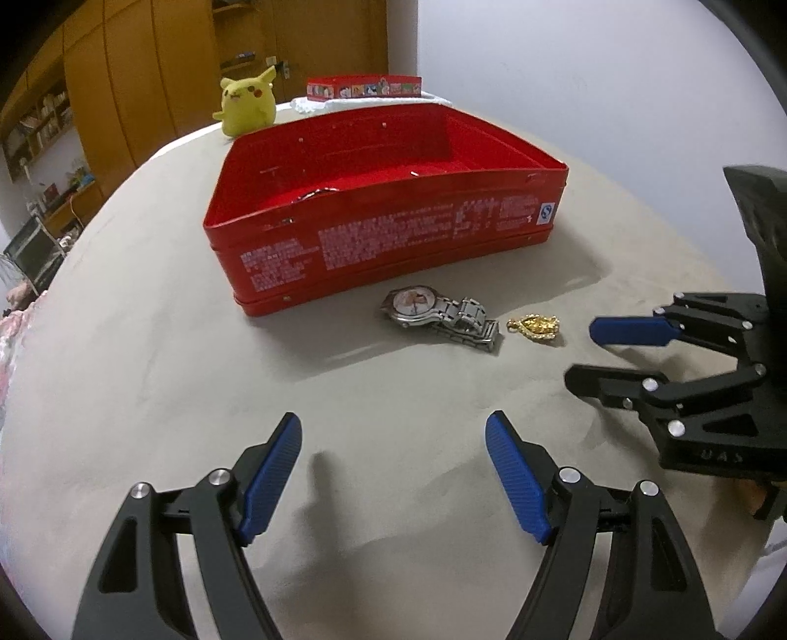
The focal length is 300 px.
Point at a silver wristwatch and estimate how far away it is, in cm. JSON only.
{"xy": [437, 312], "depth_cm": 16.1}
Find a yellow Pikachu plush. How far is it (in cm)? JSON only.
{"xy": [245, 106], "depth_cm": 43.1}
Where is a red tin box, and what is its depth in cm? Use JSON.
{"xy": [384, 236], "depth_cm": 16.7}
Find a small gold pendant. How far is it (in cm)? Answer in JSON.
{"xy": [535, 326], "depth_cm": 16.3}
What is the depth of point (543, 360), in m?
0.153
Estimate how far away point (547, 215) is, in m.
0.198
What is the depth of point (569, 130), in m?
0.825
